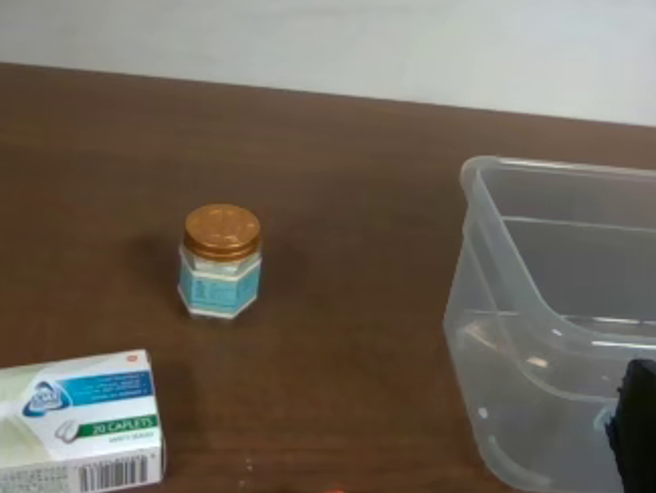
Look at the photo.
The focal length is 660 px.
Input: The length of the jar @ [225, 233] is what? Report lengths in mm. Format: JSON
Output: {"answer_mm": 59}
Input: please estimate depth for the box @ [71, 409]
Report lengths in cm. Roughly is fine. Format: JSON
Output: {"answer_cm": 26}
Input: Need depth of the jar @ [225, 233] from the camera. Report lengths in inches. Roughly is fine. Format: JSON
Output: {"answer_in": 13}
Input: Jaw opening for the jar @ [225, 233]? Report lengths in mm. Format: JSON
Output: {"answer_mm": 39}
